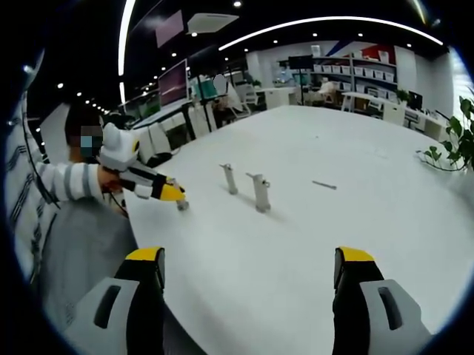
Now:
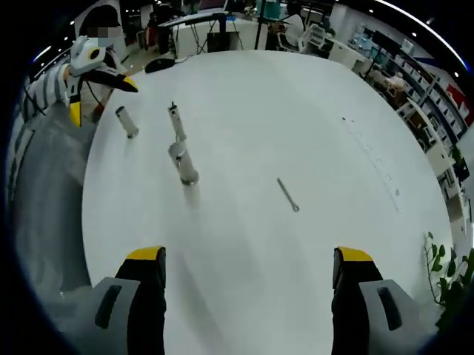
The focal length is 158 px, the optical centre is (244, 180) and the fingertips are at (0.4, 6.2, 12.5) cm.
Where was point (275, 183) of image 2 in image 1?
[312, 184]
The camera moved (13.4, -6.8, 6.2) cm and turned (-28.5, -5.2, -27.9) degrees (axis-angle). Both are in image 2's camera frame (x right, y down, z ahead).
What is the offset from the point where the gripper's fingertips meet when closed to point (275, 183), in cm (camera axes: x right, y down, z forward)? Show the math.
In image 1: (312, 184)
Lens distortion: small
Without the rotation = (312, 184) rotated by (28.5, 5.2, 27.9) degrees = (343, 142)
Parallax in x = 343 − 275 = 68 px
Pixels from centre = 343 − 244 = 99 px
Depth = (focal length × move right − pixels from centre × move ahead) ÷ parallax = (158 × 13.4 − 99 × 6.2) ÷ 68 = (2117.2 − 613.8) ÷ 68 = 1503.4 ÷ 68 = 22.1 cm
Right of the camera = (x − centre x) × depth ÷ focal length = (275 − 244) × 22.1 ÷ 158 = 4.3 cm
Down from the camera = (y − centre y) × depth ÷ focal length = (183 − 180) × 22.1 ÷ 158 = 0.4 cm
Offset = (right, down, depth) − fingertips = (4.3, 0.4, 22.1) − (0.4, 6.2, 12.5) = (3.9, -5.8, 9.6) cm
Is that point where the fingertips would close? no
